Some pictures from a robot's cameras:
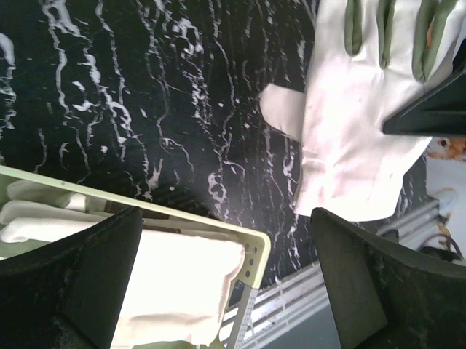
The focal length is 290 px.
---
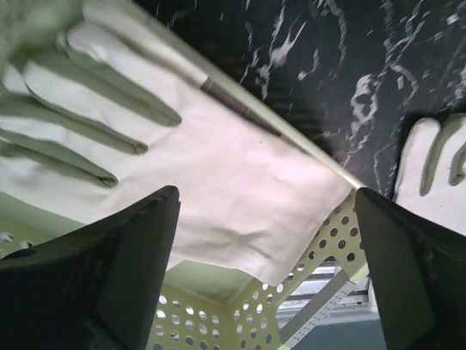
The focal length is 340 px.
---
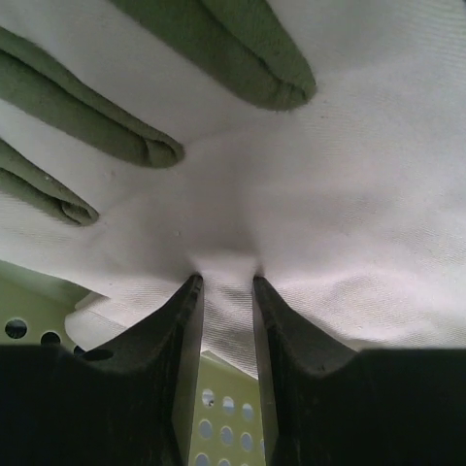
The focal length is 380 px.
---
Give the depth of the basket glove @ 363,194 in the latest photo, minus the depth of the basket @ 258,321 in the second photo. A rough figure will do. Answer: -8 inches
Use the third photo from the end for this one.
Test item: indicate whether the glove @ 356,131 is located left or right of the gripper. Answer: right
